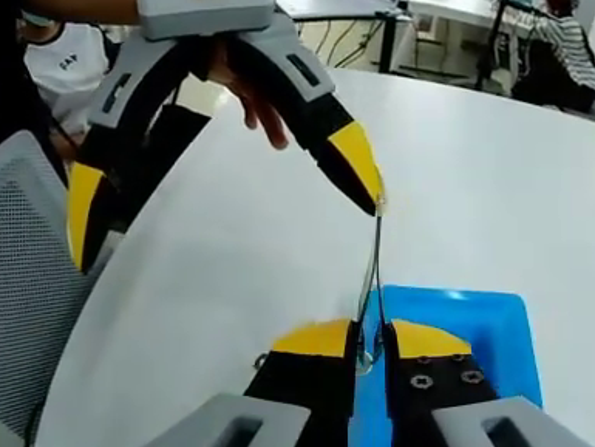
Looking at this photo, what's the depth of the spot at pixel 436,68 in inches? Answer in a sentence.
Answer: In this image, the depth of the spot at pixel 436,68 is roughly 96.2 in.
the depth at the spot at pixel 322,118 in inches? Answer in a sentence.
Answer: From the lens, the spot at pixel 322,118 is about 6.3 in away.
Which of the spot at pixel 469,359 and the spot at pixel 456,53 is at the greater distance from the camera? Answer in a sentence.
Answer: Of the two, the spot at pixel 469,359 and the spot at pixel 456,53, the farther is the spot at pixel 456,53.
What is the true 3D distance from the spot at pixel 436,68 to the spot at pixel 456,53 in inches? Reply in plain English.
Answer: Straight-line distance, the spot at pixel 436,68 to the spot at pixel 456,53: 10.8 in.
